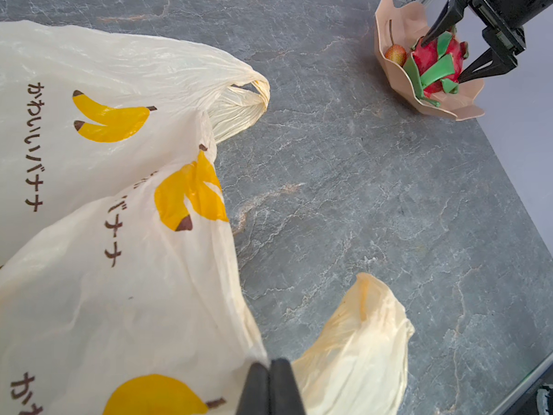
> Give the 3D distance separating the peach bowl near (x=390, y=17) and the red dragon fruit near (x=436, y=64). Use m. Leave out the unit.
0.131
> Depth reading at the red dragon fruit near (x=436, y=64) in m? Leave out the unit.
0.503
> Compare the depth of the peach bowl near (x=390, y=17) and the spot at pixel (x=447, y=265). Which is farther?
peach bowl near (x=390, y=17)
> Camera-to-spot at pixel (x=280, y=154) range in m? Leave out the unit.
0.384
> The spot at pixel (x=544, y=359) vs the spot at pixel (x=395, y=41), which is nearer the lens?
spot at pixel (x=544, y=359)
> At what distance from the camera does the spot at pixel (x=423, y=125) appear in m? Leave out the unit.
0.571
